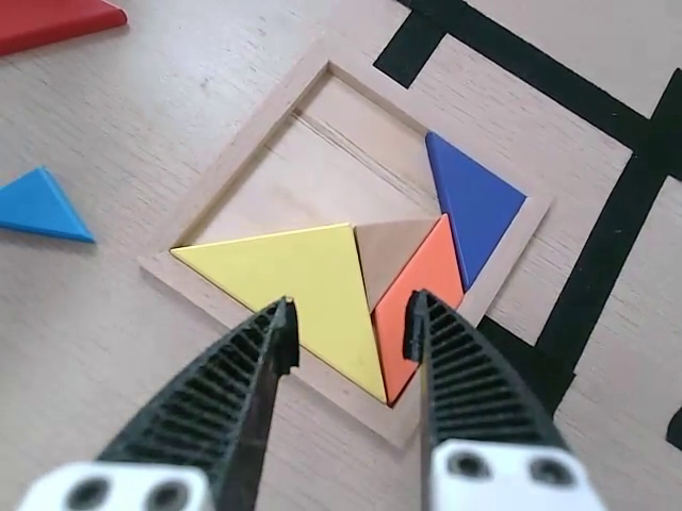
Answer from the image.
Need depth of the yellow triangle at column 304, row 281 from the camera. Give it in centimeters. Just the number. 18.3
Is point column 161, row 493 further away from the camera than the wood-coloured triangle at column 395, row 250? No.
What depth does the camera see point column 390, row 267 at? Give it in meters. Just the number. 0.187
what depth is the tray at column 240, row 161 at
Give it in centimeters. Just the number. 19.2
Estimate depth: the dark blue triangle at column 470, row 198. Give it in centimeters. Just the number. 19.7
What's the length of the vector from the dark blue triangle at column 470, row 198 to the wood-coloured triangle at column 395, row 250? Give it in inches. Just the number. 1.5
